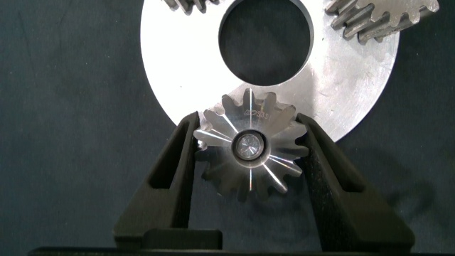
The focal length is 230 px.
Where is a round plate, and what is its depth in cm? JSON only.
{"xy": [334, 89], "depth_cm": 12.7}
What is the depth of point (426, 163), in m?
0.138
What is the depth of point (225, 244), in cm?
15.3
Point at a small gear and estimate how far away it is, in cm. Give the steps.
Position in the image: (250, 151)
Edge pixels: (247, 89), (254, 190)
Size in the image = sqrt((254 - 247)^2 + (190 - 89)^2) = 101 px
True size: about 4.4 cm
Depth = focal length * true size / size in the image = 230 * 4.4 / 101 = 10.0 cm
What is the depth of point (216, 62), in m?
0.127
